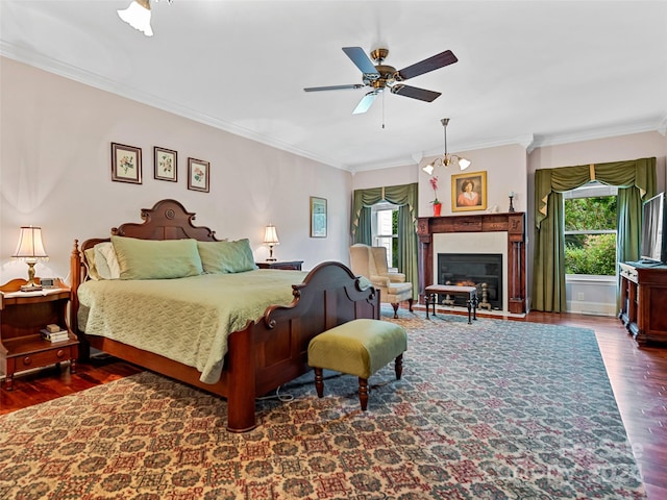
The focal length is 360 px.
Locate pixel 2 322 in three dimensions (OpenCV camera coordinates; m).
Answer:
(-2.78, 0.61, 3.02)

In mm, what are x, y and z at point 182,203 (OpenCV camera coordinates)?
(-1849, -569, 4414)

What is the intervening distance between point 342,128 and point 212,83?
6.40 feet

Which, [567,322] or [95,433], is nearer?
[95,433]

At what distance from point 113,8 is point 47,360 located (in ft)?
8.97

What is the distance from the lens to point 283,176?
5.84 metres

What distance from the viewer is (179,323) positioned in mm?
2330

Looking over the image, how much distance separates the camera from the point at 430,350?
366 centimetres

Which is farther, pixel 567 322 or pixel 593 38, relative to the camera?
pixel 567 322

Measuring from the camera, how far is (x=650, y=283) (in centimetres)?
375

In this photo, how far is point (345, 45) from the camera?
2.95 metres

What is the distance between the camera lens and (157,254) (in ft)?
11.3

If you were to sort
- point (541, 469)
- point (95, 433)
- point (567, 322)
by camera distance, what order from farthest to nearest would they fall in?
point (567, 322)
point (95, 433)
point (541, 469)

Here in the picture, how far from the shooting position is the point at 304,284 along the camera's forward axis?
2607mm

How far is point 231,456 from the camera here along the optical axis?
6.11ft

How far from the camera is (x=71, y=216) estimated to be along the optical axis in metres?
3.39

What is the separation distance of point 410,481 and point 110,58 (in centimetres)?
391

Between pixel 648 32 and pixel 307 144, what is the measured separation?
418 cm

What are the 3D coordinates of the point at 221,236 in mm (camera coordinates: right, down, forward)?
(-1507, -175, 4836)

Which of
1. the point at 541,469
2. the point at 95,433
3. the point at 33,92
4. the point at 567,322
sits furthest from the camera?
the point at 567,322

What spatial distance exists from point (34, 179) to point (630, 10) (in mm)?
4847

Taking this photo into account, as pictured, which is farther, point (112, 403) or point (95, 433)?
point (112, 403)

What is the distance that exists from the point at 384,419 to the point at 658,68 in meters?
3.97
